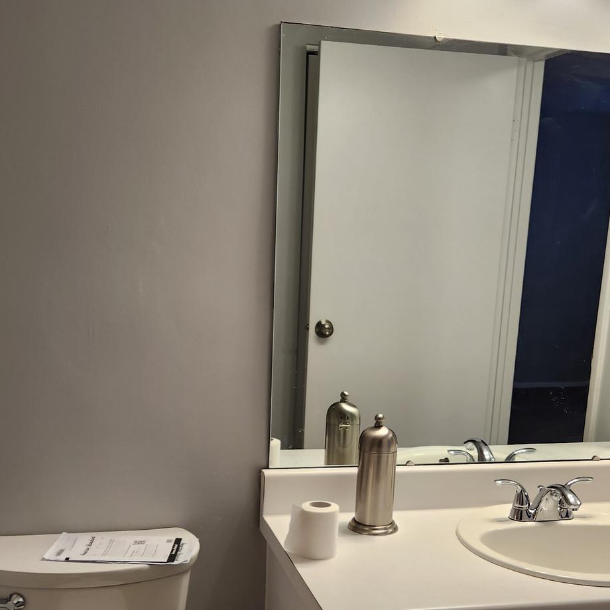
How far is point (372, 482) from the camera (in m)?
1.848
